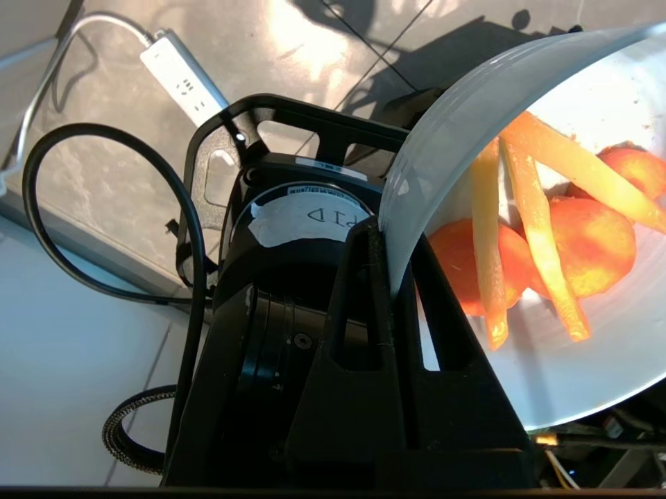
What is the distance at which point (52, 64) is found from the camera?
0.673m

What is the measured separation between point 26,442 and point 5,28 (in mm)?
522

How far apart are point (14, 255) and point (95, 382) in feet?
0.885

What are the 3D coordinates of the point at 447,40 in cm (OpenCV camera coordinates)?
(17.4, -31.5, 67.9)

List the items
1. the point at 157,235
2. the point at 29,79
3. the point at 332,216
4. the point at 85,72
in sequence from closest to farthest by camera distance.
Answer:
the point at 332,216, the point at 29,79, the point at 85,72, the point at 157,235

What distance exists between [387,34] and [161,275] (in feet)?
2.183

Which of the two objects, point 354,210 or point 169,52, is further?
point 169,52

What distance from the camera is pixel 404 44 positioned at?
0.686 metres

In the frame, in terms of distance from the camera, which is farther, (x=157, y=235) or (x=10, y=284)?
(x=157, y=235)

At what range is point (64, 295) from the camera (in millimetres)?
812

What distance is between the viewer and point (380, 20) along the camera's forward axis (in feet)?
2.190

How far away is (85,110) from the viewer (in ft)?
2.528

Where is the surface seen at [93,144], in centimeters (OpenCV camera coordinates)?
(-42.1, -18.5, 81.0)

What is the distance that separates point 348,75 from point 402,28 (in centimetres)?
10.6

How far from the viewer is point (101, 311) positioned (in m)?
0.844

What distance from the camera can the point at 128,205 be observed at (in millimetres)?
882

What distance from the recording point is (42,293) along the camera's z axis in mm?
786
